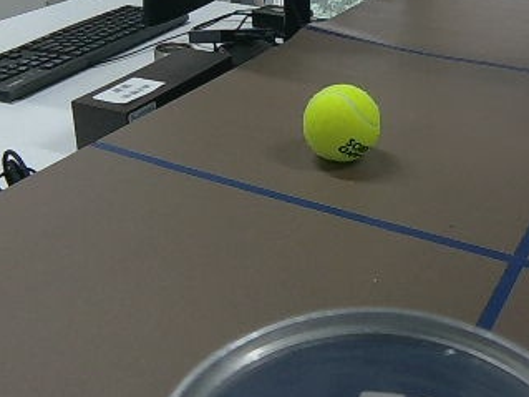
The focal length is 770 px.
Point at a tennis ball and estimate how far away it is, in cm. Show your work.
Location: (340, 117)
Edges: (341, 85), (341, 160)
Span in pixels = 160 - 85 = 75 px
Physical span ≈ 6.5 cm
Distance from the camera = focal length * physical span / span in pixels = 770 * 6.5 / 75 = 66.7 cm
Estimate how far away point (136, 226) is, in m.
0.58
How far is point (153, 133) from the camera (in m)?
0.74
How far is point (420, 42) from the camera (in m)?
1.01
